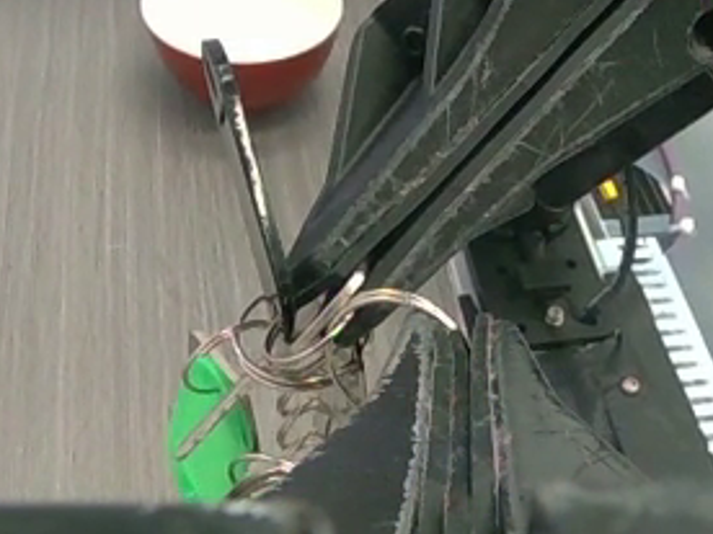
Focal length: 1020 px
Prompt: Could you tell me how far apart point (352, 365) and point (117, 233) really are (meters)? Answer in JSON.
Response: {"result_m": 0.433}

Prompt: depth from camera for point (3, 414)
Measure in meters. Answer in JSON.
Response: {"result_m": 0.494}

Prompt: Is point (453, 267) more remote from the camera than point (352, 365)? Answer in JSON.
Response: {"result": true}

Prompt: How far off is point (453, 267) from point (86, 261) (meters)? Answer in JSON.
Response: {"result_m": 0.195}

Prompt: From point (3, 414), how far is point (579, 166) (meters)? Answer in JSON.
Response: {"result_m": 0.364}

Prompt: Nearer to camera: point (112, 89), or point (86, 261)? Answer in JSON.
Response: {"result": "point (86, 261)"}

Prompt: Does point (117, 233) appear deeper in the image than point (579, 166)? Answer in JSON.
Response: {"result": true}

